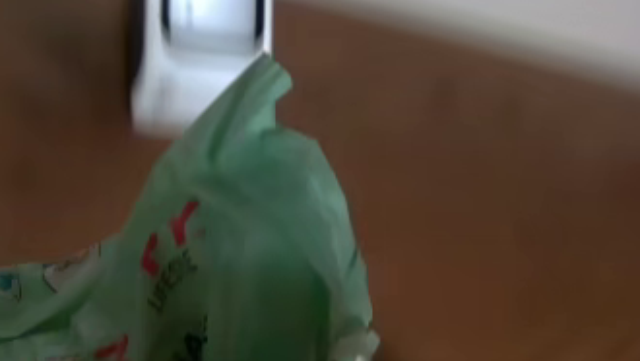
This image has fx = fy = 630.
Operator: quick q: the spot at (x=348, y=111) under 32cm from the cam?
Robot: No
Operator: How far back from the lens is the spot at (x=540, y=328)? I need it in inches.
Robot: It's about 22.6in away.
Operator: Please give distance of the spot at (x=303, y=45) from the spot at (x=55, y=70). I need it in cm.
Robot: My estimate is 21.4cm.
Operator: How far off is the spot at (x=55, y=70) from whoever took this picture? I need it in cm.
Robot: 41.3cm from the camera.
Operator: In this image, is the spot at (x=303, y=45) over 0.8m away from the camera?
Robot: No
